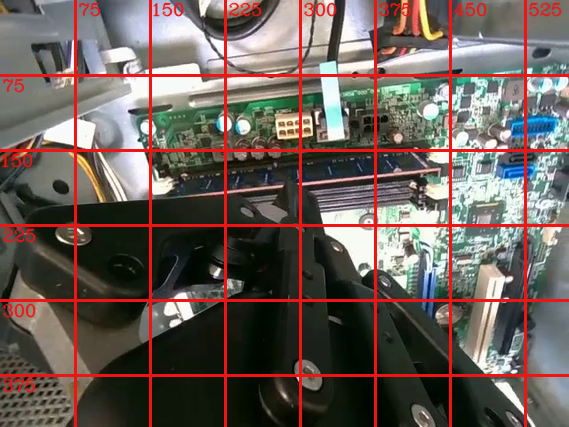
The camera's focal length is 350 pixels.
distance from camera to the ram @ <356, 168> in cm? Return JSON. {"result_cm": 17.5}
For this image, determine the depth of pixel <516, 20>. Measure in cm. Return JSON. {"result_cm": 9.6}
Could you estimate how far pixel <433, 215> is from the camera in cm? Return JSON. {"result_cm": 21.5}
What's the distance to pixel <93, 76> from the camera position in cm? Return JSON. {"result_cm": 18.0}
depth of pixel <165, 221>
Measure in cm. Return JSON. {"result_cm": 8.8}
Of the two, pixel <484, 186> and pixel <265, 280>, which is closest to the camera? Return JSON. {"result": "pixel <265, 280>"}
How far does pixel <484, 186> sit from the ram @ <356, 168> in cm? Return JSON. {"result_cm": 8.8}
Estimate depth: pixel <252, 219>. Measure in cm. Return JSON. {"result_cm": 11.2}
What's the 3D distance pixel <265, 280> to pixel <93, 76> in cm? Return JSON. {"result_cm": 15.4}
